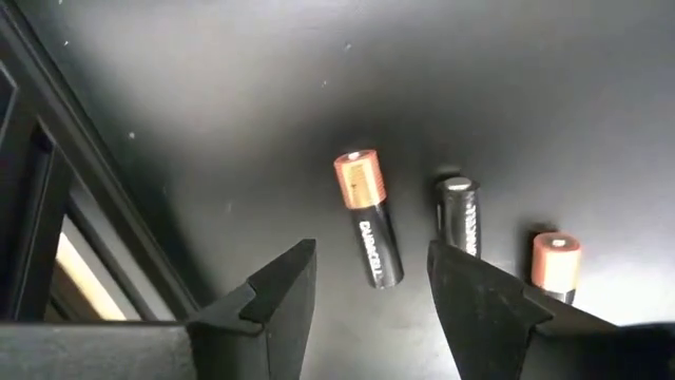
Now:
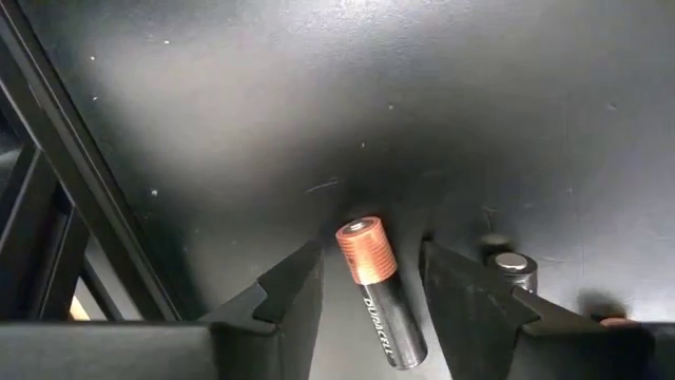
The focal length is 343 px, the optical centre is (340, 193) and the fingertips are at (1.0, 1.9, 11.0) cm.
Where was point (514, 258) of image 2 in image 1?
[461, 180]
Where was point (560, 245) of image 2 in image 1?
[502, 173]
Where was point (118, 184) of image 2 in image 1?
[98, 131]
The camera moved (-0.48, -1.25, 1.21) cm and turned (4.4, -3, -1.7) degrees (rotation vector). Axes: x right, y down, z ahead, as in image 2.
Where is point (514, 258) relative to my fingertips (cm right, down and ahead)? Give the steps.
In image 1: (461, 180)
Lens distortion: small
Corrected for the turn = (461, 180) rotated by (-4.4, 3, 1.7) degrees = (482, 210)
Disparity in y = 210 - 258 = -48 px
Pixels from centre = 210 - 193 = 17 px
Depth = (focal length × move down - pixels from centre × move ahead) / disparity = (343 × (-1.25) - 17 × 1.21) / (-48) = (-428.75 - 20.57) / (-48) = -449.32 / (-48) = 9.4 cm
Right of the camera = (x - centre x) × depth / focal length = (514 - 340) × 9.4 / 343 = 4.8 cm
Down from the camera = (y - centre y) × depth / focal length = (258 - 193) × 9.4 / 343 = 1.8 cm
Offset = (right, down, depth) - fingertips = (4.8, 1.8, 9.4) - (1.0, 1.9, 11.0) = (3.8, -0.1, -1.6) cm
Would the fingertips close on that exact spot? maybe
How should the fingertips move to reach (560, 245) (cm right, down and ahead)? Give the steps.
In image 1: (502, 173)
Lens distortion: small
Corrected for the turn = (502, 173) rotated by (-4.4, 3, 1.7) degrees = (525, 204)
Disparity in y = 204 - 245 = -41 px
Pixels from centre = 204 - 193 = 11 px
Depth = (focal length × move down - pixels from centre × move ahead) / disparity = (343 × (-1.25) - 11 × 1.21) / (-41) = (-428.75 - 13.31) / (-41) = -442.06 / (-41) = 10.8 cm
Right of the camera = (x - centre x) × depth / focal length = (560 - 340) × 10.8 / 343 = 6.9 cm
Down from the camera = (y - centre y) × depth / focal length = (245 - 193) × 10.8 / 343 = 1.6 cm
Offset = (right, down, depth) - fingertips = (6.9, 1.6, 10.8) - (1.0, 1.9, 11.0) = (5.9, -0.3, -0.2) cm
Would the fingertips close on that exact spot? no
